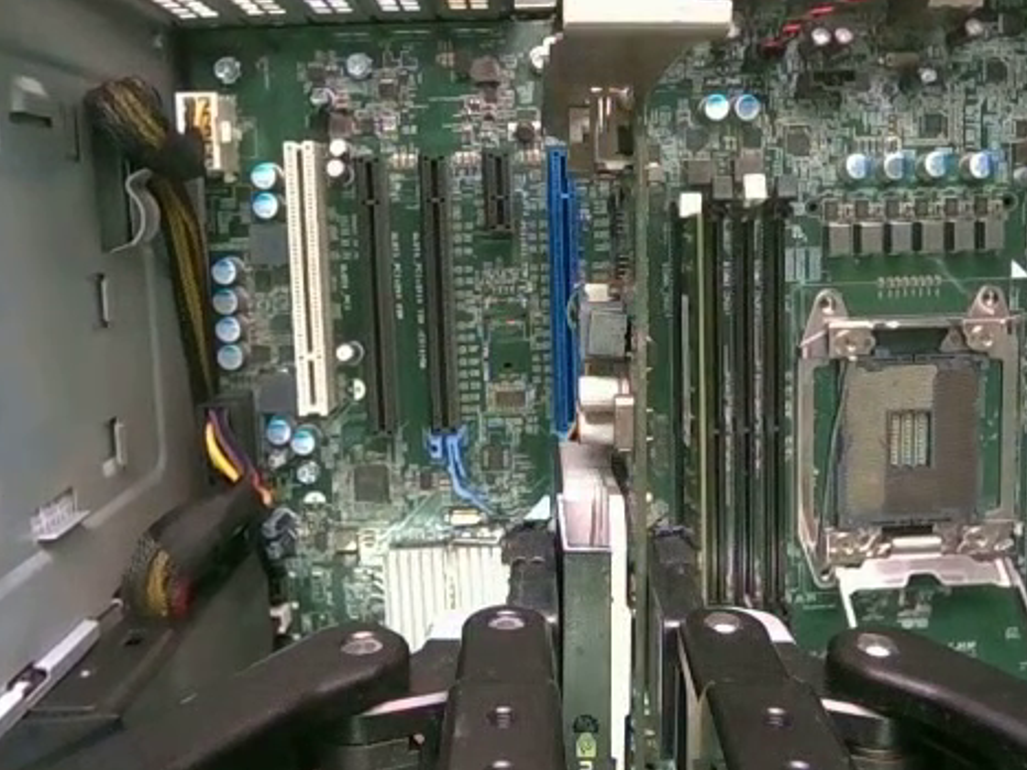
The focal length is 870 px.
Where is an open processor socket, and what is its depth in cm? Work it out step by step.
Pixel: (913, 436)
Endpoints: (908, 317), (908, 559)
Apparent span = 559 − 317 = 242 px
Real span ≈ 8.2 cm
Depth = focal length × real span ÷ apparent span = 870 × 8.2 ÷ 242 = 29.5 cm
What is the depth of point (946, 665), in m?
0.097
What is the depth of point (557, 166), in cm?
27.4
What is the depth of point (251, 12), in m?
0.258
